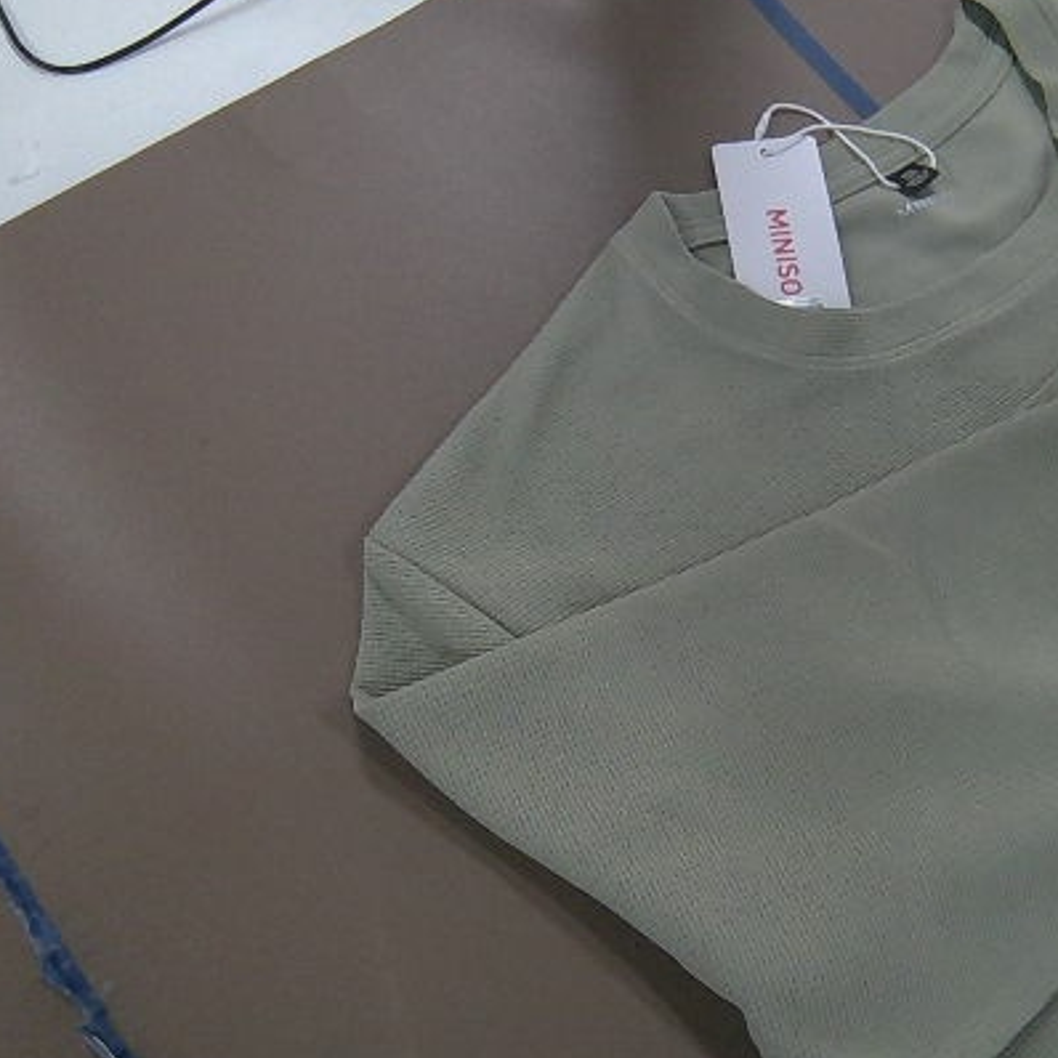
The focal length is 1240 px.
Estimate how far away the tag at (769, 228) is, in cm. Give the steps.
True size ≈ 3.9 cm
Endpoints: (730, 236), (832, 216)
Size in the image = √((832 − 730)² + (236 − 216)²) = 104 px
Distance = focal length × true size / size in the image = 1240 × 3.9 / 104 = 46.5 cm
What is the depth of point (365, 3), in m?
0.616
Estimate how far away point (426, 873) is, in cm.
36.9
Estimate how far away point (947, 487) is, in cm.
42.3
